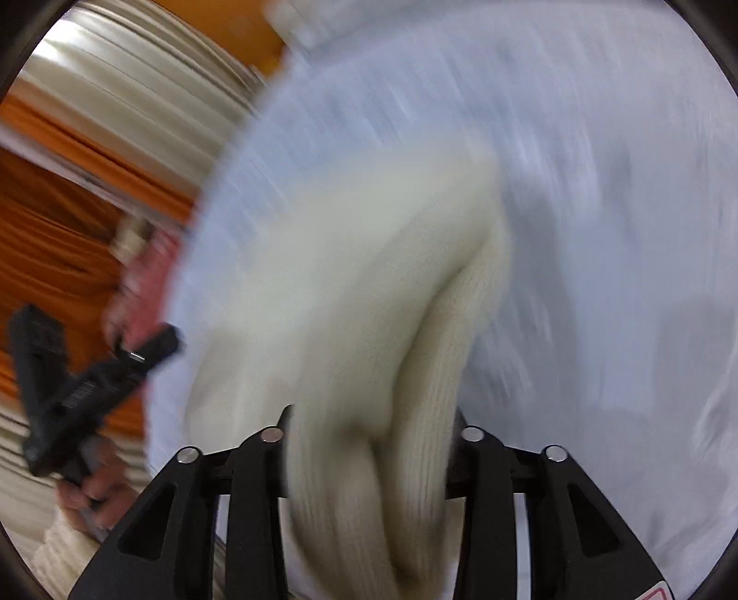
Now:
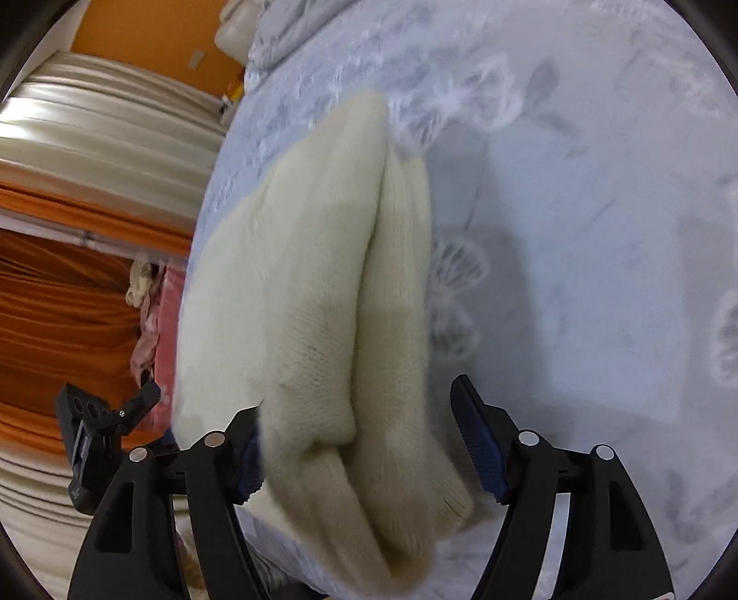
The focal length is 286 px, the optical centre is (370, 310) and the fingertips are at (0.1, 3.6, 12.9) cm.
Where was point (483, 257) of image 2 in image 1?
[543, 313]
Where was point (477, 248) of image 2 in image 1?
[539, 304]
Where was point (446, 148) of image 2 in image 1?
[521, 201]
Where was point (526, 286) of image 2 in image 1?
[575, 343]
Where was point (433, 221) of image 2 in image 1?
[509, 289]
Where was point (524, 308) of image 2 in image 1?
[571, 361]
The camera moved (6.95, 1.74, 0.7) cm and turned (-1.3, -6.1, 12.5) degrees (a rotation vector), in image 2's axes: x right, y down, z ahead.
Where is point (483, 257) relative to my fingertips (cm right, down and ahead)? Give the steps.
Same point in image 1: (543, 313)
Lens distortion: too large to triangulate
Estimated depth: about 13.0 cm
Right of the camera: about 5.5 cm
Down from the camera: about -2.5 cm
From the fingertips = (right, down, depth) - fingertips = (5.5, -2.5, 13.0) - (0.1, 3.6, 12.9) = (5.4, -6.1, 0.1) cm
Would the fingertips close on that exact spot? no
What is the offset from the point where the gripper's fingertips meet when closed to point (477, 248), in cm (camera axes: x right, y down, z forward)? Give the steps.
Same point in image 1: (539, 304)
Lens distortion: too large to triangulate
Estimated depth: about 13.3 cm
Right of the camera: about 5.3 cm
Down from the camera: about -3.1 cm
From the fingertips = (right, down, depth) - fingertips = (5.3, -3.1, 13.3) - (0.1, 3.6, 12.9) = (5.2, -6.7, 0.4) cm
Would the fingertips close on that exact spot? no
